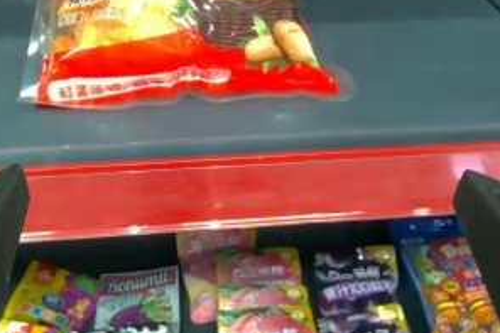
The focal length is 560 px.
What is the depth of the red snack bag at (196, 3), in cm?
33.2
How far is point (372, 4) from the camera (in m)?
0.434
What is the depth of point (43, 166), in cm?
29.1
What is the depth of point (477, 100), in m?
0.334
